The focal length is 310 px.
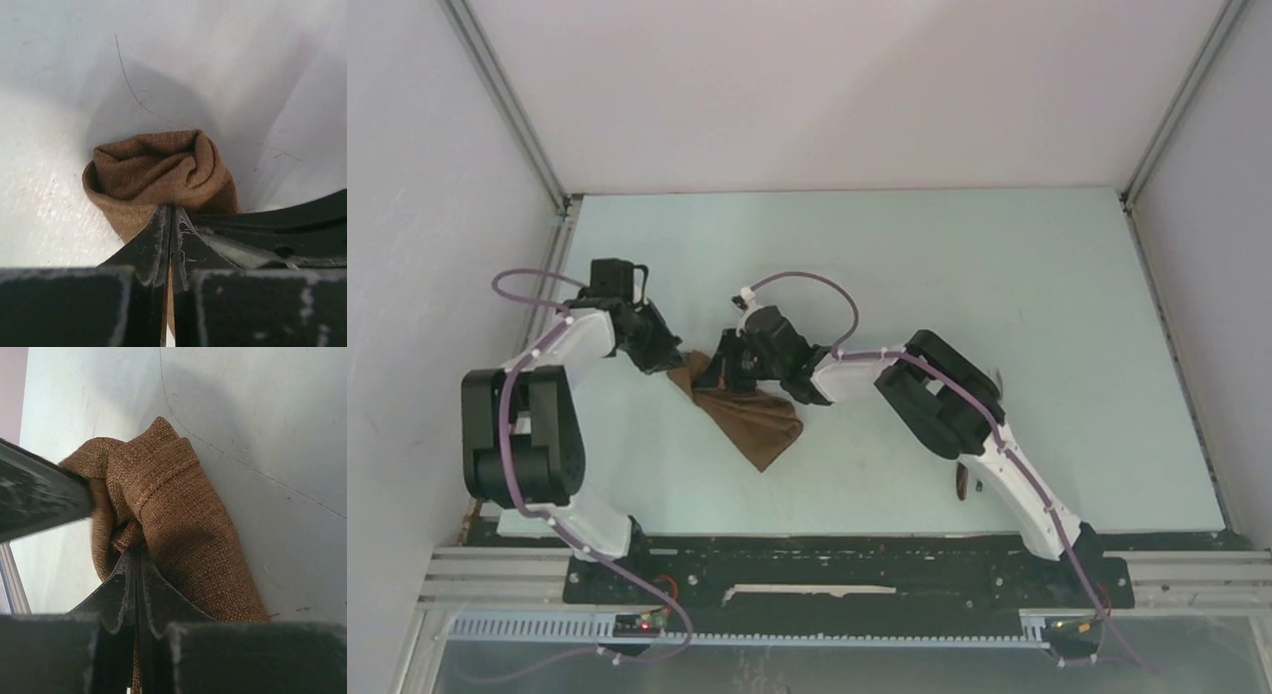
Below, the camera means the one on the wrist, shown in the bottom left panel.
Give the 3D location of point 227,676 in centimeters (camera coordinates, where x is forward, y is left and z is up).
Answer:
(3.0, -0.5, -1.5)

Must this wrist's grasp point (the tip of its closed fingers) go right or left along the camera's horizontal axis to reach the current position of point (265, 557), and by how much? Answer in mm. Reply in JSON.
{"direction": "right", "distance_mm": 49}

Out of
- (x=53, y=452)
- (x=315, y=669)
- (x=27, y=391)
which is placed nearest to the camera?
(x=315, y=669)

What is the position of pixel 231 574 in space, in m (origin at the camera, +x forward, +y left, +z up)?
(0.105, -0.019, -0.018)

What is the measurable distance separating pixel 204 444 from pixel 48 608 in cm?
26.0

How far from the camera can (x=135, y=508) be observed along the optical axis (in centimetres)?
11.6

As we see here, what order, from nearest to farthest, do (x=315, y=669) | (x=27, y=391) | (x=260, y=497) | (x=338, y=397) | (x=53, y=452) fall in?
(x=315, y=669) < (x=338, y=397) < (x=260, y=497) < (x=53, y=452) < (x=27, y=391)

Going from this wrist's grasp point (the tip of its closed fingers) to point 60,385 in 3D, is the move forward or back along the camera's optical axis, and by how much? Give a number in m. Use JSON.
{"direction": "forward", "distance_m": 0.094}

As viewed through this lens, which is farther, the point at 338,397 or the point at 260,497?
the point at 260,497

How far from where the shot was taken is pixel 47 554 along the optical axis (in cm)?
30.0

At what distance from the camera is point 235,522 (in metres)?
0.12

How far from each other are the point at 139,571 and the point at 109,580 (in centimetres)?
1.4

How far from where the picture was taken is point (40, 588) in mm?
326

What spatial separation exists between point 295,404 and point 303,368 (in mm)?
10

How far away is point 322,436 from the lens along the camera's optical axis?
9.2cm

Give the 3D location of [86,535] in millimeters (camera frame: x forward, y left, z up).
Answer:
(223, 64, -11)

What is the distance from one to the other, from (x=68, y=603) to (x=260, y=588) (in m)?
0.20

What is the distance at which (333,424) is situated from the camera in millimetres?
90

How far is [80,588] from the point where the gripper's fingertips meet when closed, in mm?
111

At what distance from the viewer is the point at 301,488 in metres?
0.10

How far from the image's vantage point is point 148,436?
0.12 metres

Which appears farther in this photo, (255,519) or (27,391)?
(27,391)

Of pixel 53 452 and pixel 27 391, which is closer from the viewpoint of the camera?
pixel 53 452

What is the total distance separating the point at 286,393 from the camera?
0.326 ft

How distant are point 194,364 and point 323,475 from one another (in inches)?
2.76

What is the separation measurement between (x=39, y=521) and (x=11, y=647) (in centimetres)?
8.7

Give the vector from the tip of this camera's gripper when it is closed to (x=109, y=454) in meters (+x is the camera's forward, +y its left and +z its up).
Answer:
(-0.030, 0.007, 0.042)
